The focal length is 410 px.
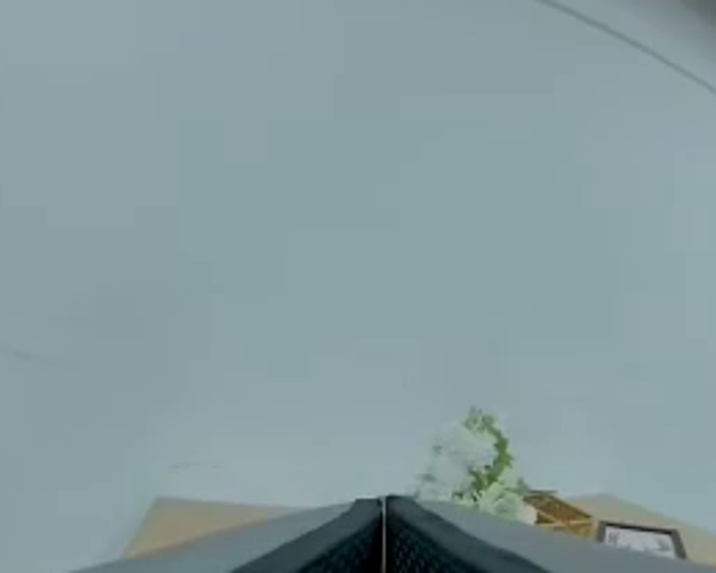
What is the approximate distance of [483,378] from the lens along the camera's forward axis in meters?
0.830

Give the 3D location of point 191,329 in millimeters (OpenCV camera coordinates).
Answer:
(-297, 76, 712)

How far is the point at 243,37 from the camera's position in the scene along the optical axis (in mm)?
808

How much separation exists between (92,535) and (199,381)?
357 mm

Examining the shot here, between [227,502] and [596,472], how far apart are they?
32.68 inches

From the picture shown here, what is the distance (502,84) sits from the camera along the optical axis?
94.9 cm

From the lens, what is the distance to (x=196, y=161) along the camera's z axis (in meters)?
0.753

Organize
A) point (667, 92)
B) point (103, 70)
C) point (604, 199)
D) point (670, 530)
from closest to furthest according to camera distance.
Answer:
point (670, 530), point (103, 70), point (604, 199), point (667, 92)

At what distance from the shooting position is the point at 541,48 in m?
1.004

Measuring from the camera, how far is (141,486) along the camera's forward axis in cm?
64.8

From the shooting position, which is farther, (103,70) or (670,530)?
(103,70)

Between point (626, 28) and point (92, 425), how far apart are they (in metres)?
1.834

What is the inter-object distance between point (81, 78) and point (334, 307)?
706 millimetres

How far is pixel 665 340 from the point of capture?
0.975 metres

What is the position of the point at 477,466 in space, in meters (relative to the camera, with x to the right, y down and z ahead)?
(0.142, 0.215, 0.460)

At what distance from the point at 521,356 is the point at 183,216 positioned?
0.746 meters

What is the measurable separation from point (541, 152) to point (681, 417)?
0.834m

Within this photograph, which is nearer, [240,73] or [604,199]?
[240,73]

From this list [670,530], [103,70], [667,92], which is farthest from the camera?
[667,92]

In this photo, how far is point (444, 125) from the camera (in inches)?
35.03

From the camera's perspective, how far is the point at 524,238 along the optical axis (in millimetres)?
900

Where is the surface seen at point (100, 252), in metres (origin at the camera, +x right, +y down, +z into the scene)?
(-0.469, -0.064, 0.690)
